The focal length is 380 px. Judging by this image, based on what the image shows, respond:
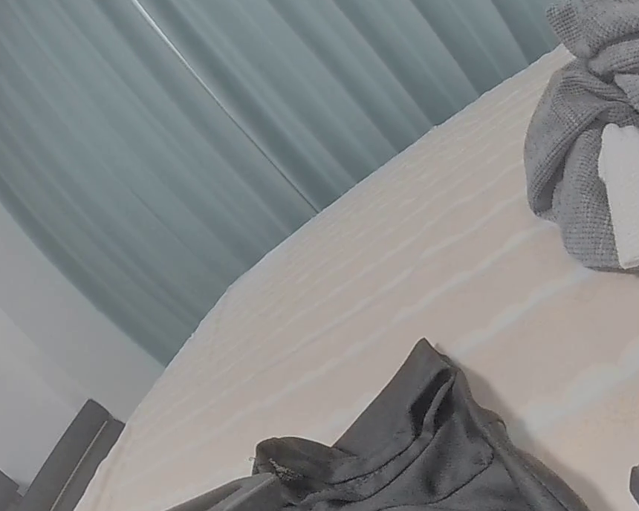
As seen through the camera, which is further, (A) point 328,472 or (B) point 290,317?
(B) point 290,317

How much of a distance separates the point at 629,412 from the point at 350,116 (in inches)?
55.50

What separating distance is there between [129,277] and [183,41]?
4.179 feet

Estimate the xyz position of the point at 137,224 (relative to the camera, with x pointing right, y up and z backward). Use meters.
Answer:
(-0.917, 0.158, -1.956)

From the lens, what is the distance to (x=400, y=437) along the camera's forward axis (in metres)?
0.185

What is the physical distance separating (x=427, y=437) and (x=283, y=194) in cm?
151.8

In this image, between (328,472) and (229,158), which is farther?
(229,158)

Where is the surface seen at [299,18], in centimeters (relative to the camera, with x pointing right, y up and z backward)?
(-11.0, 82.5, -128.5)

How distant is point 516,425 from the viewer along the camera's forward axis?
14.5 centimetres

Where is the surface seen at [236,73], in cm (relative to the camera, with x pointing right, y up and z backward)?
(-34.0, 68.1, -145.1)

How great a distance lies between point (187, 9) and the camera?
1.377 meters

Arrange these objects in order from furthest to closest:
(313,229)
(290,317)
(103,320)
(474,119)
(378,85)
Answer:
(103,320), (378,85), (313,229), (474,119), (290,317)

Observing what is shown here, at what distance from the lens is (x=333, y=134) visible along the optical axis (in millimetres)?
1446

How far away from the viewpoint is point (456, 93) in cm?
123.1

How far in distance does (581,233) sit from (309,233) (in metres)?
0.914

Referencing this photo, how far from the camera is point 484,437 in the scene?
0.463 ft

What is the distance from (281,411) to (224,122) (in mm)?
1436

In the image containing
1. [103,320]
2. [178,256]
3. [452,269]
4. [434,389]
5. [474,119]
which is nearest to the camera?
[434,389]

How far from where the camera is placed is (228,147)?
1.610 m

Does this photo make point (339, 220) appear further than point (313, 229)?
No

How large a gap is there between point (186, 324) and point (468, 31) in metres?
2.025

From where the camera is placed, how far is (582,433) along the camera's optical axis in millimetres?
116

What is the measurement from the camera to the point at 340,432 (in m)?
0.249
